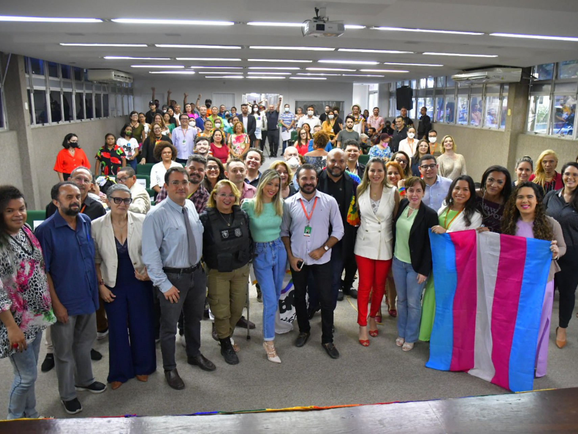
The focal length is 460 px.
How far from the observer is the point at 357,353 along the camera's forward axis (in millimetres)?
4271

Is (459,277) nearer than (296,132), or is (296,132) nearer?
(459,277)

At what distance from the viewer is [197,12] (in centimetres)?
565

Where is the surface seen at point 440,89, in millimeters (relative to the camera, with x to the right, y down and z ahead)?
(5873, -4951, 17703)

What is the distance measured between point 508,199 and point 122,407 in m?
3.45

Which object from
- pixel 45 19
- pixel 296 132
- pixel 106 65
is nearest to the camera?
pixel 45 19

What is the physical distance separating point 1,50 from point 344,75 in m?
11.2

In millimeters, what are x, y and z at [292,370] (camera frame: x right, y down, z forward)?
(27, 1329, 4001)

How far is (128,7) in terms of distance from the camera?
542 centimetres

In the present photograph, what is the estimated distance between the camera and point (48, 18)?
19.5 feet

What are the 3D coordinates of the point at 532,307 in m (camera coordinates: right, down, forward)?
(1.86, 0.69, 3.47)

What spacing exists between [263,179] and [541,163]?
11.5 ft

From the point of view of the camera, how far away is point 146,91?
2204cm

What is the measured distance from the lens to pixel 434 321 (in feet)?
12.9

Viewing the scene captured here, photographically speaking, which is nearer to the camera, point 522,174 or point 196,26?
point 522,174

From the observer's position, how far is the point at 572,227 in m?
4.19

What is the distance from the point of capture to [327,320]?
4229 millimetres

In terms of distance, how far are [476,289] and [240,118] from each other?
40.2 ft

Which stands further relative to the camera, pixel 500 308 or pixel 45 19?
pixel 45 19

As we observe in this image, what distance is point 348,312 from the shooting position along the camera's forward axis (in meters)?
5.20

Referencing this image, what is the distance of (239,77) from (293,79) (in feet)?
11.1

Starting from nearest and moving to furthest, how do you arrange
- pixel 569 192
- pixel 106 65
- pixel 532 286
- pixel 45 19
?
pixel 532 286 → pixel 569 192 → pixel 45 19 → pixel 106 65

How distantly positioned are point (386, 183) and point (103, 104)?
15.5m
